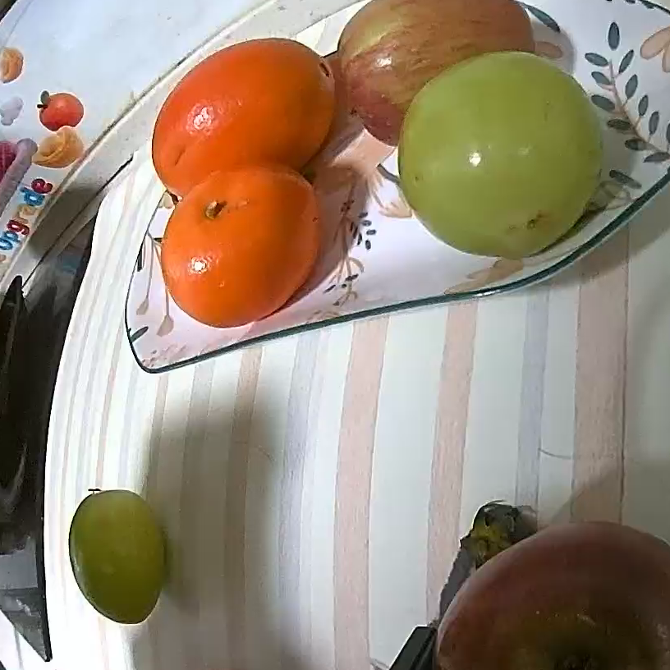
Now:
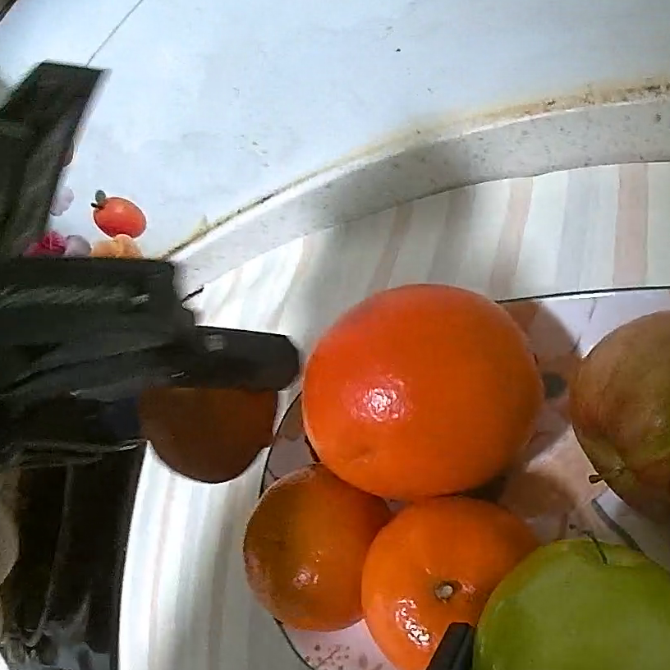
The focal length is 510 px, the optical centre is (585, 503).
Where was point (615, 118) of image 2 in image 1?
out of view
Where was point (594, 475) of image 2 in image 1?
[380, 144]
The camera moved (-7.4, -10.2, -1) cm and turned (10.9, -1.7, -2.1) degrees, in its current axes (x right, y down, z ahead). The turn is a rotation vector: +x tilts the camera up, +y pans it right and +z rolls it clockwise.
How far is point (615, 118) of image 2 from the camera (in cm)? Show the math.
Same point in image 1: out of view, so can't triangulate
Depth ≈ 20.5 cm
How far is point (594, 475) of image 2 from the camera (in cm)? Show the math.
Same point in image 1: (380, 144)
Lens distortion: too large to triangulate
Depth ≈ 18.7 cm
